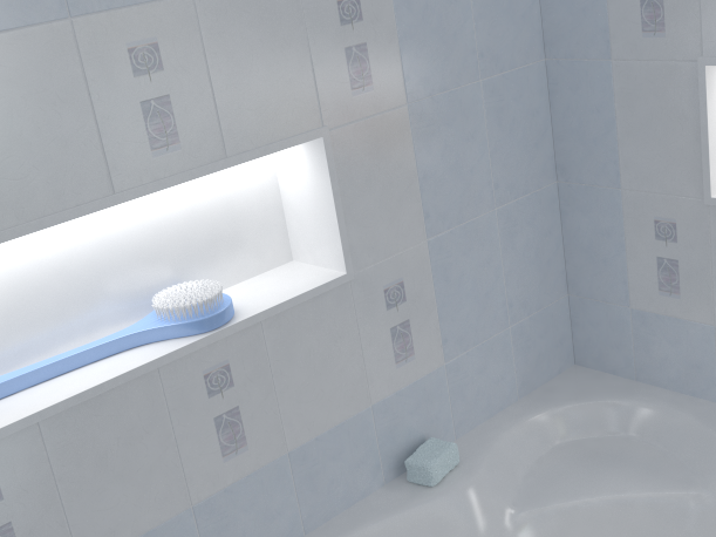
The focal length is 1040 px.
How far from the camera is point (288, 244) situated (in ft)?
8.13

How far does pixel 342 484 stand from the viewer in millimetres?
2448

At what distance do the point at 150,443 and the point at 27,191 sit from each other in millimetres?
562

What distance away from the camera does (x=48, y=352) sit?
2.12 m

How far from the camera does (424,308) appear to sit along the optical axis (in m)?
2.54

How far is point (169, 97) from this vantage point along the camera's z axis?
200cm

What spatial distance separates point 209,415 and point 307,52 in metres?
0.78

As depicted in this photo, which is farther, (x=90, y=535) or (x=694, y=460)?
(x=694, y=460)

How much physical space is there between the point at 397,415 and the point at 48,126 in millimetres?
1115

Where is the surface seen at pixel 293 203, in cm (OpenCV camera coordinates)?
(-15, -15, 241)

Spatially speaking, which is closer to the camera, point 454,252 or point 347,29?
point 347,29

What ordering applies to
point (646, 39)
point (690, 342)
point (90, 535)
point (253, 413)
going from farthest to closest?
1. point (690, 342)
2. point (646, 39)
3. point (253, 413)
4. point (90, 535)

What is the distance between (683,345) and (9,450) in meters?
1.66

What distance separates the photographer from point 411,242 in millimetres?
2475

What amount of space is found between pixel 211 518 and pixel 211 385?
0.29 metres

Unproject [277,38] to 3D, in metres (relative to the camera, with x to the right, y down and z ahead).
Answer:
(-0.16, -0.47, 2.13)

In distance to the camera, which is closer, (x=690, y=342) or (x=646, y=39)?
(x=646, y=39)

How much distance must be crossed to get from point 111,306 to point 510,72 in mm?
1142

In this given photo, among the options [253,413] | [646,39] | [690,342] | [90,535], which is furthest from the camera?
[690,342]

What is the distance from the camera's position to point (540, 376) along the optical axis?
9.46 ft

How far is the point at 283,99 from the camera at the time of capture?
217 cm

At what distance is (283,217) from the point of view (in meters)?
2.45

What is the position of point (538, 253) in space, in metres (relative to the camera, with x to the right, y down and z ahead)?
(0.49, -0.04, 2.80)
